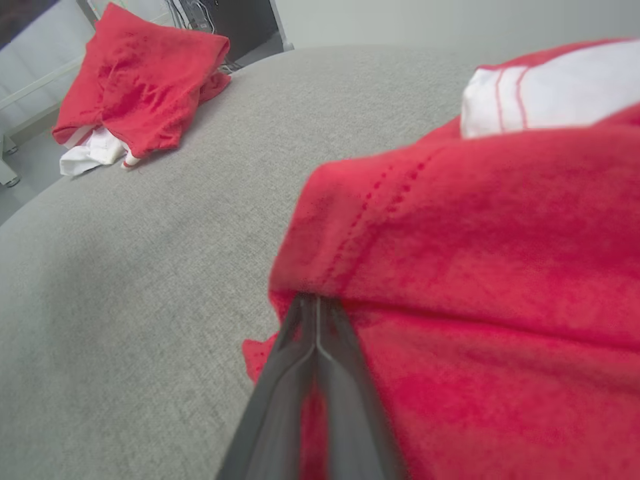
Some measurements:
### Which one is closer to the lens, the spot at [107, 453] or the spot at [527, 38], in this image?
spot at [107, 453]

### Which one is closer to the lens, the spot at [336, 95] or the spot at [546, 83], in this image?
spot at [546, 83]

### Which one is closer to the lens, the spot at [80, 182] or the spot at [563, 335], in this image?
spot at [563, 335]

### how far between the spot at [336, 95] and the spot at [107, 453]
Report lengths in cm.
25.5

